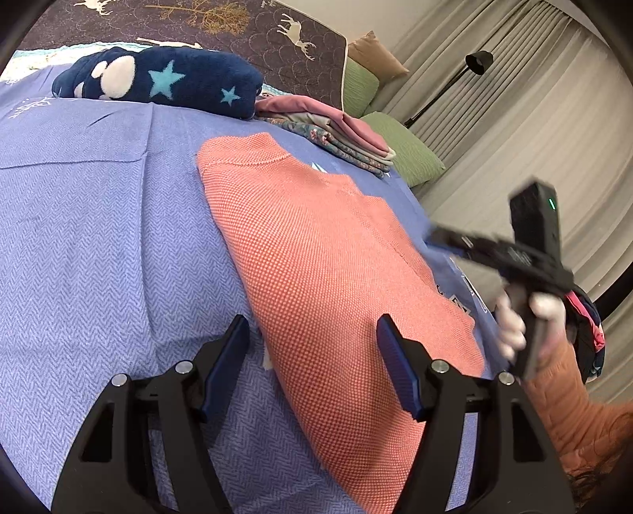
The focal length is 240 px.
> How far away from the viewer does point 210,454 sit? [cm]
6.4 centimeters from the camera.
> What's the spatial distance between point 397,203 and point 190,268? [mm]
It's about 402 millimeters.
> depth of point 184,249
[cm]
About 11.5 centimeters from the camera.
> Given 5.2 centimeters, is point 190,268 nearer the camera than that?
no
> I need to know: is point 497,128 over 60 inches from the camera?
no
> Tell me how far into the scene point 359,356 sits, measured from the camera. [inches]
I'd say 4.3 inches.
